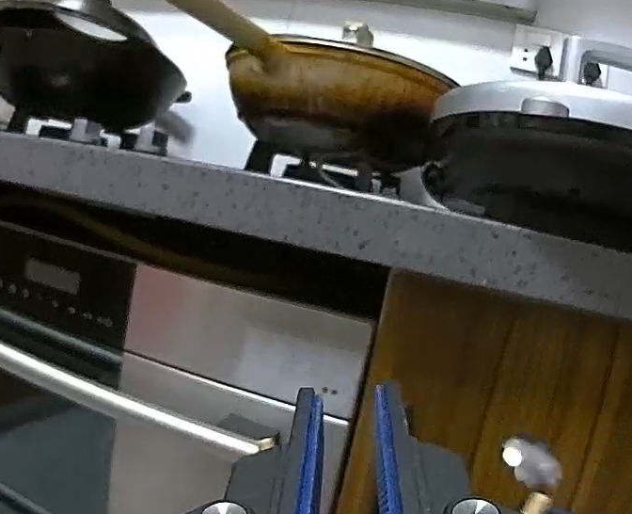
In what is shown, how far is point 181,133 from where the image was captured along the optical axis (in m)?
1.061

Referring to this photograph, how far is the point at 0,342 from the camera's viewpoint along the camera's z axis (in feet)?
1.643

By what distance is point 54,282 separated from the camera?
1.585 ft

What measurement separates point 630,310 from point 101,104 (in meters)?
0.780

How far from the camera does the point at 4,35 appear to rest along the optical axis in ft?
2.263

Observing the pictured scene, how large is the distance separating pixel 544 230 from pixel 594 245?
0.038 meters

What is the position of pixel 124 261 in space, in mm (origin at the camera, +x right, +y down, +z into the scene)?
(-159, 3, 464)

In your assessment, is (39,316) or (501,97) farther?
(39,316)

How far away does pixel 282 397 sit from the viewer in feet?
1.394

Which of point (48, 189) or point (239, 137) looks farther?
point (239, 137)

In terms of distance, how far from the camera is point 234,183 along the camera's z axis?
40.5 cm

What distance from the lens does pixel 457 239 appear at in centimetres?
36.5

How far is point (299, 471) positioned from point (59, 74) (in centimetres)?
82.8

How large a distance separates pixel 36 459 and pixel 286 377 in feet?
0.924

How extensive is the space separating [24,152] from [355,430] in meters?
0.363

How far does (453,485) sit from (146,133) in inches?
36.88

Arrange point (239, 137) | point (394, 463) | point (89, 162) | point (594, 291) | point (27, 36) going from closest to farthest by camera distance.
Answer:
1. point (394, 463)
2. point (594, 291)
3. point (89, 162)
4. point (27, 36)
5. point (239, 137)

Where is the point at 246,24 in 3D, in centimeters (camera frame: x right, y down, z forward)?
(-7.1, -23.1, 54.5)

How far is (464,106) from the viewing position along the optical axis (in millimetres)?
405

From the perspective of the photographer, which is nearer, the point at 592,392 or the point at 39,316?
the point at 592,392

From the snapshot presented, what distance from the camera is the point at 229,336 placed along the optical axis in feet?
1.433

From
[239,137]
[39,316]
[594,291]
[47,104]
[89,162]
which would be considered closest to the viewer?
[594,291]

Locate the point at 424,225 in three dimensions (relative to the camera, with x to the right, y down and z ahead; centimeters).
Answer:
(7.0, -2.0, 37.1)
